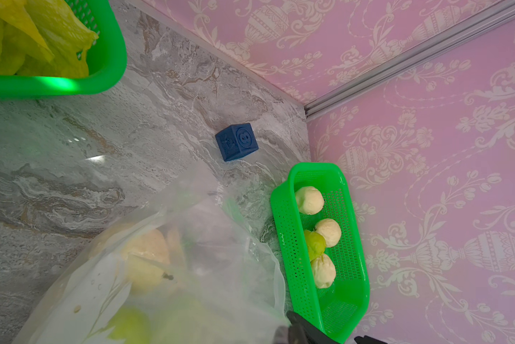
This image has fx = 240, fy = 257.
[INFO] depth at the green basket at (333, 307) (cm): 63.6
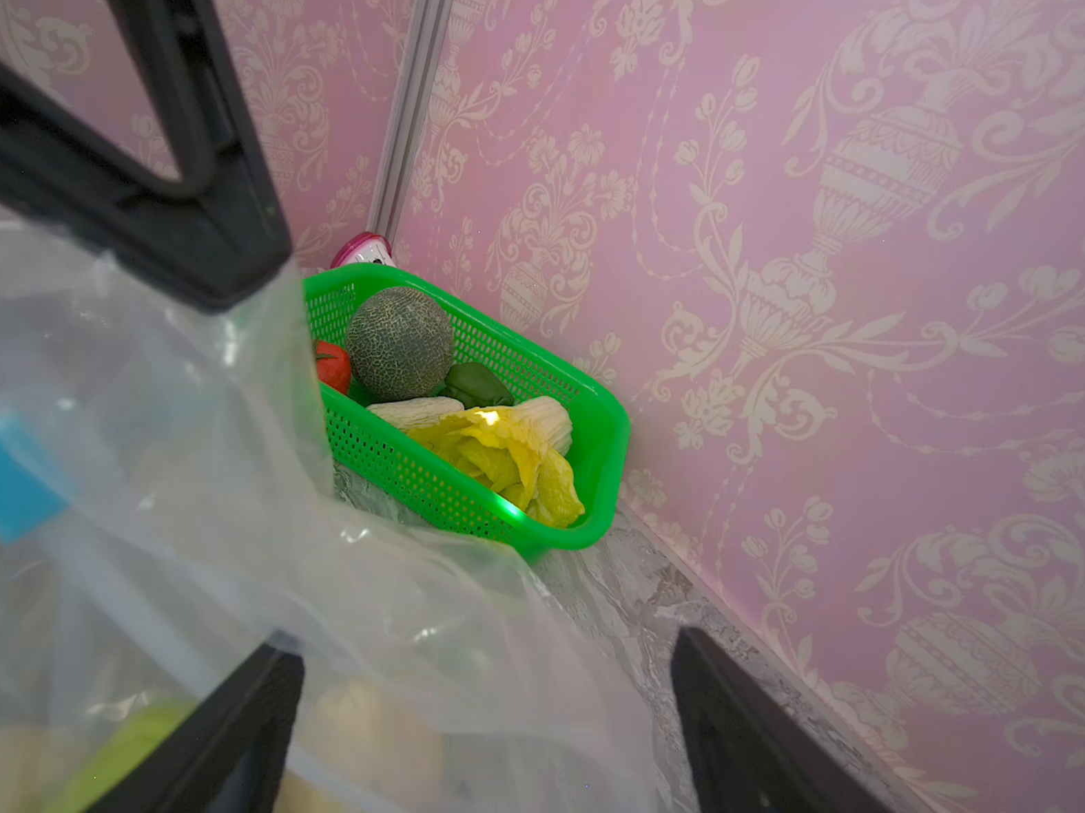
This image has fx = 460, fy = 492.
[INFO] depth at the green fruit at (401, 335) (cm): 46.7
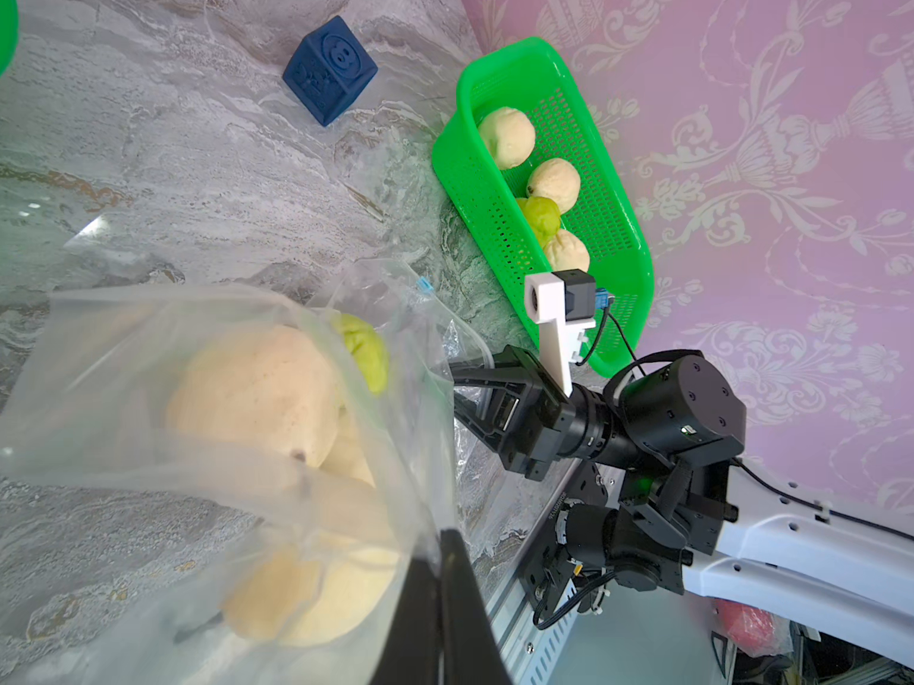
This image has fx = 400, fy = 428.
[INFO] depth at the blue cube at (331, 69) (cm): 34.7
